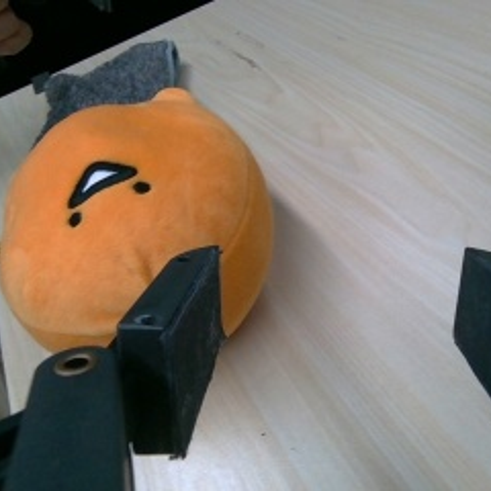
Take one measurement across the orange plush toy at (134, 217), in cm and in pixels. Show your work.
Physical span ≈ 11.1 cm
Edge pixels: (5, 230), (269, 204)
Span in the image = √((269 - 5)² + (230 - 204)²) = 265 px
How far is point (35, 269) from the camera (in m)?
0.16
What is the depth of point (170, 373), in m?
0.07
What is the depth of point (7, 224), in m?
0.19
